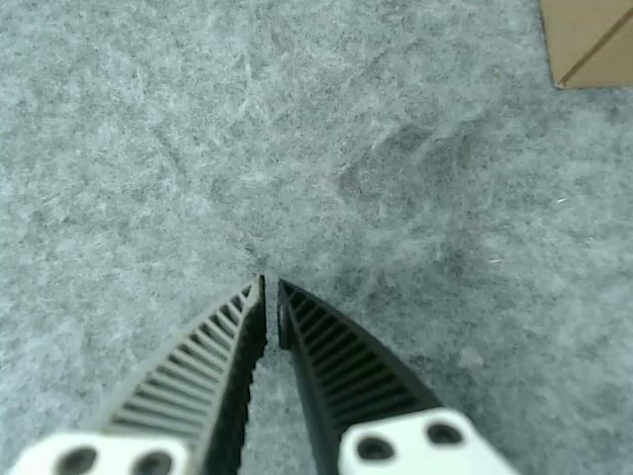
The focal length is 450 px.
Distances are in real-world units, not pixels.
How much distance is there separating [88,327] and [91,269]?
19mm

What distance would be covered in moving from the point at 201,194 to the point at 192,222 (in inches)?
0.40

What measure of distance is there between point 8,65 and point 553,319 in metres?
0.21

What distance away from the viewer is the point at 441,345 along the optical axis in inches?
5.62

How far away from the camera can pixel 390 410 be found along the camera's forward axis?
0.09 meters

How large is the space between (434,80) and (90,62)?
12.7cm

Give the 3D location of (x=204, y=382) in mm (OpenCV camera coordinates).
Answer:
(-23, 29, 93)

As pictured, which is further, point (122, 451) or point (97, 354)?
point (97, 354)

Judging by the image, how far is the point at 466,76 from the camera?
161 millimetres

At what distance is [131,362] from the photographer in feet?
0.48

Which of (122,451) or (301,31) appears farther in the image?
(301,31)

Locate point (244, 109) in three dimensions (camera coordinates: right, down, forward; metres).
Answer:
(-0.026, -0.048, 0.161)

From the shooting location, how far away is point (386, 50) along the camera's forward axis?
164 millimetres

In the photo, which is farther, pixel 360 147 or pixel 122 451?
pixel 360 147

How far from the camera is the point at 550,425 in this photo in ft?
0.45

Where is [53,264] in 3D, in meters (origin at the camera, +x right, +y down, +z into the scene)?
(-0.089, 0.008, 0.153)

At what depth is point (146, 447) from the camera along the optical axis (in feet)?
0.24

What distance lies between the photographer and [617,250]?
0.15 m

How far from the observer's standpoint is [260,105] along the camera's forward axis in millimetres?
161

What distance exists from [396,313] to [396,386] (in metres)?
0.05
